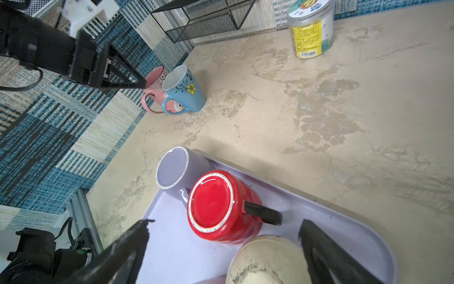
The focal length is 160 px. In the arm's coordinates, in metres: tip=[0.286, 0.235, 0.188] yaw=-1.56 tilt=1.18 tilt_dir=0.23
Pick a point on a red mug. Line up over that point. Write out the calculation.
Red mug: at (227, 214)
Where the gripper would land: (265, 246)
Gap right in the image ~ -0.037 m
Gap up in the image ~ 0.030 m
Image right, in the arm's axes = (cos(yaw), sin(yaw)) = (cos(-1.56), sin(-1.56)) = (0.011, -1.000)
Image up, in the arm's axes = (-sin(yaw), cos(yaw)) = (1.000, 0.011)
Move = gap right * image right + gap up * image up = -0.037 * (0.011, -1.000) + 0.030 * (1.000, 0.011) = (0.030, 0.037) m
Target = tip + move = (0.286, 0.235) + (0.030, 0.037) = (0.316, 0.272) m
Distance to move = sqrt(0.030**2 + 0.037**2) = 0.048 m
Already lined up (within 0.02 m)? 0.048 >= 0.02, so no
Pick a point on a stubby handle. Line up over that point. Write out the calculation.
Stubby handle: at (270, 216)
Where the gripper would land: (265, 246)
Gap right in the image ~ 0.003 m
Gap up in the image ~ 0.032 m
Image right, in the arm's axes = (cos(yaw), sin(yaw)) = (cos(-1.56), sin(-1.56)) = (0.011, -1.000)
Image up, in the arm's axes = (-sin(yaw), cos(yaw)) = (1.000, 0.011)
Move = gap right * image right + gap up * image up = 0.003 * (0.011, -1.000) + 0.032 * (1.000, 0.011) = (0.032, -0.003) m
Target = tip + move = (0.286, 0.235) + (0.032, -0.003) = (0.318, 0.232) m
Distance to move = sqrt(0.032**2 + (-0.003)**2) = 0.032 m
Already lined up (within 0.02 m)? 0.032 >= 0.02, so no
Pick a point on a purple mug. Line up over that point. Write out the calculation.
Purple mug: at (182, 166)
Where the gripper would land: (265, 246)
Gap right in the image ~ -0.119 m
Gap up in the image ~ 0.111 m
Image right, in the arm's axes = (cos(yaw), sin(yaw)) = (cos(-1.56), sin(-1.56)) = (0.011, -1.000)
Image up, in the arm's axes = (-sin(yaw), cos(yaw)) = (1.000, 0.011)
Move = gap right * image right + gap up * image up = -0.119 * (0.011, -1.000) + 0.111 * (1.000, 0.011) = (0.110, 0.120) m
Target = tip + move = (0.286, 0.235) + (0.110, 0.120) = (0.396, 0.355) m
Distance to move = sqrt(0.110**2 + 0.120**2) = 0.163 m
Already lined up (within 0.02 m)? 0.163 >= 0.02, so no
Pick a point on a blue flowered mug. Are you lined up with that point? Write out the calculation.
Blue flowered mug: at (180, 86)
Where the gripper would land: (265, 246)
Gap right in the image ~ -0.151 m
Gap up in the image ~ 0.318 m
Image right, in the arm's axes = (cos(yaw), sin(yaw)) = (cos(-1.56), sin(-1.56)) = (0.011, -1.000)
Image up, in the arm's axes = (-sin(yaw), cos(yaw)) = (1.000, 0.011)
Move = gap right * image right + gap up * image up = -0.151 * (0.011, -1.000) + 0.318 * (1.000, 0.011) = (0.316, 0.154) m
Target = tip + move = (0.286, 0.235) + (0.316, 0.154) = (0.602, 0.389) m
Distance to move = sqrt(0.316**2 + 0.154**2) = 0.352 m
Lined up (within 0.02 m)? 0.352 >= 0.02, so no
